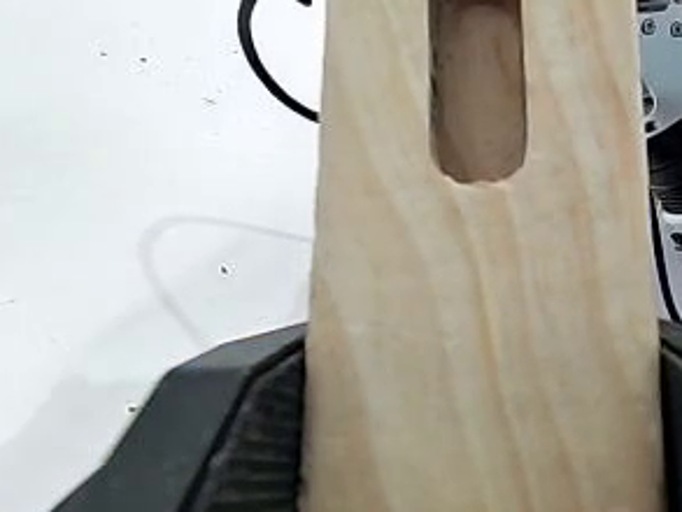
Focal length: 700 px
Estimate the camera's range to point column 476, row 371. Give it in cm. 7.9 cm.
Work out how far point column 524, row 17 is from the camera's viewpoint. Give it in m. 0.092 m.
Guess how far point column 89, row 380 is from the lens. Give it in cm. Roughly 20.6 cm.
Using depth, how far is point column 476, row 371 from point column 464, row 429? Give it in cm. Just about 0.7 cm.
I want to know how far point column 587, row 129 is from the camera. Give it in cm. About 8.5 cm from the camera.
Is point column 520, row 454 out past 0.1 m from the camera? No.
